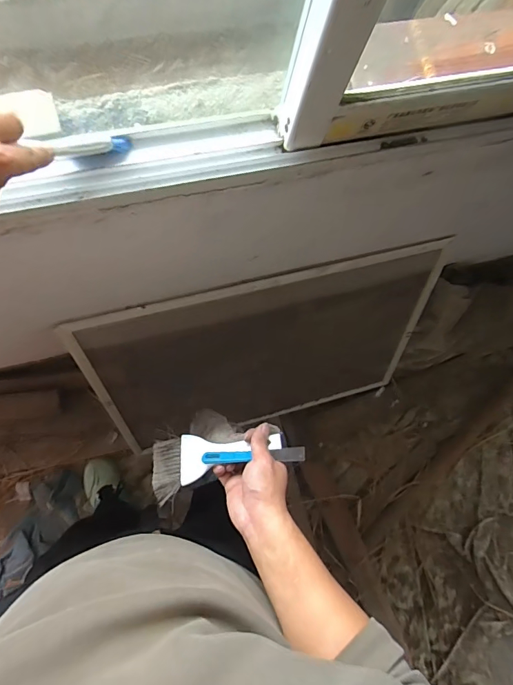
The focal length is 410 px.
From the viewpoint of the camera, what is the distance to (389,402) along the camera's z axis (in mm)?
1389

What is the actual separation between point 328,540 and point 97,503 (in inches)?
28.02

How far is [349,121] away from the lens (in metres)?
0.419

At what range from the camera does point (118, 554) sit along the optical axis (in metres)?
0.451

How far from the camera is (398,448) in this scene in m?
1.391

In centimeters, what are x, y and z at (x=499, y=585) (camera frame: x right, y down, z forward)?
(79.7, 79.5, 135.1)

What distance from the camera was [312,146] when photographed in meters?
0.443

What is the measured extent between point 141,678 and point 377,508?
3.993 feet

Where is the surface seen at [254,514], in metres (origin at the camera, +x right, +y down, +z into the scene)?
(-0.002, 0.202, 0.487)

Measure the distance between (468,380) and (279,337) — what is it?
0.668 metres

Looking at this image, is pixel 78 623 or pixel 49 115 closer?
pixel 78 623

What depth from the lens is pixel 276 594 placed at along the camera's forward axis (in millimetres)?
459

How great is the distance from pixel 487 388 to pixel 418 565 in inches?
24.62

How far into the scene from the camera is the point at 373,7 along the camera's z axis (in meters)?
0.288

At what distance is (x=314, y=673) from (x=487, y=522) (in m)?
1.344

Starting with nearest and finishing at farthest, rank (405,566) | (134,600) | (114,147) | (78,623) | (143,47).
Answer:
(78,623) < (134,600) < (114,147) < (405,566) < (143,47)

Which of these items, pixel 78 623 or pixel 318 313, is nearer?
pixel 78 623

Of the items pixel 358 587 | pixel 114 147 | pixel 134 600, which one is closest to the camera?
pixel 134 600

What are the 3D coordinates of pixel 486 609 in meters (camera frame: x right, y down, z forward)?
(0.750, 0.870, 1.344)

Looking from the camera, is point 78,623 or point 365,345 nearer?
point 78,623

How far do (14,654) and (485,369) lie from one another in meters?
1.463

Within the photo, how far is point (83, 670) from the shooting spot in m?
0.271

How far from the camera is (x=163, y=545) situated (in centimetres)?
47.6
